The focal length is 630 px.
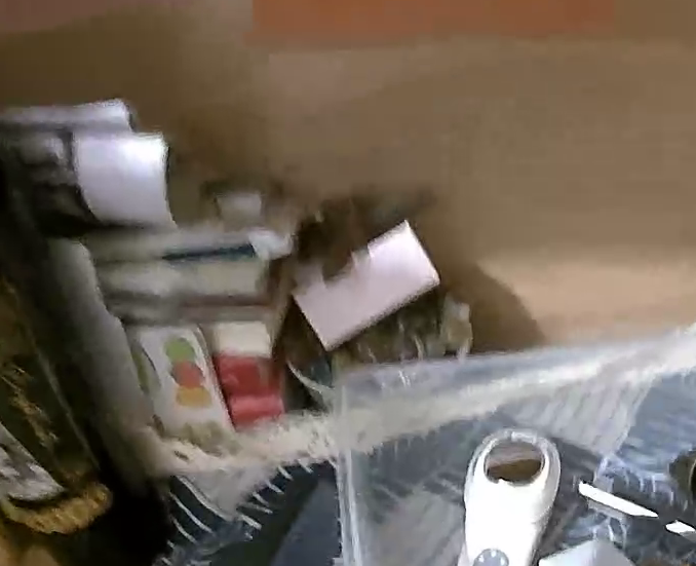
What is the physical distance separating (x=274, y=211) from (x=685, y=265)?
0.279 m

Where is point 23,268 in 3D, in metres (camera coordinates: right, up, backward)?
(-0.127, 0.007, -0.220)

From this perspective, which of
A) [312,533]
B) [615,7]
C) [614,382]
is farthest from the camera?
[614,382]

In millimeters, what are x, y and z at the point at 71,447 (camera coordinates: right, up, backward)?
(-121, -65, -243)

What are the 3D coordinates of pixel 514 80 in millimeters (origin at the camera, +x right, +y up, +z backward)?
(91, 118, -342)

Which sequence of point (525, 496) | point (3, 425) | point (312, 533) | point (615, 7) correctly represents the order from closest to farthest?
1. point (312, 533)
2. point (3, 425)
3. point (525, 496)
4. point (615, 7)

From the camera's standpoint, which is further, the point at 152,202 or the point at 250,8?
the point at 250,8

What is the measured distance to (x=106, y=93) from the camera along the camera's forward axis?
0.351 meters

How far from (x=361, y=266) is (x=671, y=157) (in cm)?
21.1

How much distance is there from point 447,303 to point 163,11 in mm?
240

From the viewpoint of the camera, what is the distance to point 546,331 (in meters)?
0.419

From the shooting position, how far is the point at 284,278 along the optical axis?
1.037 feet

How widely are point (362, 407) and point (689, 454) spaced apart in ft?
0.539

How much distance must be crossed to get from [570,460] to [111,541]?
0.777 feet

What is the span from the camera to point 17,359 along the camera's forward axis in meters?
0.218

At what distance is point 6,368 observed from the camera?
0.705 feet

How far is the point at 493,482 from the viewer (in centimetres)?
25.4

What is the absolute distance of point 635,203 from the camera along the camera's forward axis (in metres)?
0.374

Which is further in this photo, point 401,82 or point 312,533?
point 401,82

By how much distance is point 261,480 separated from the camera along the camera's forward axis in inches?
12.22

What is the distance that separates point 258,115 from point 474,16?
13.4 cm

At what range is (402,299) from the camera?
32.6cm

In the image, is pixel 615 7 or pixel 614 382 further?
pixel 614 382
